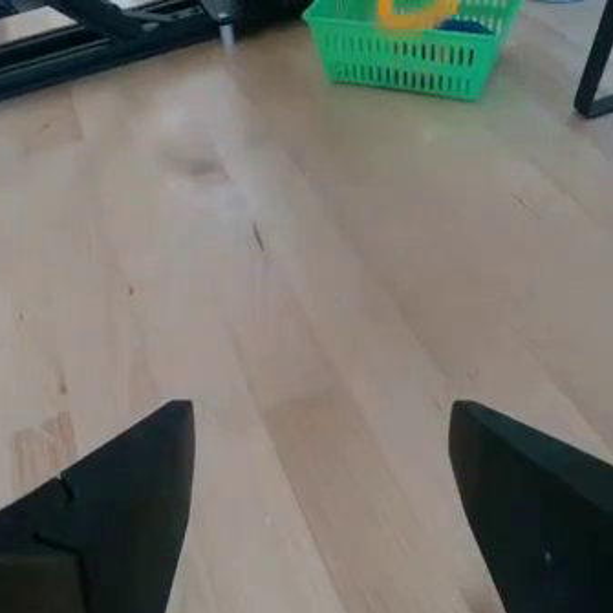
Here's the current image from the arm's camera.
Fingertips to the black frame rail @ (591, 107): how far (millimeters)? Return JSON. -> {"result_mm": 426}
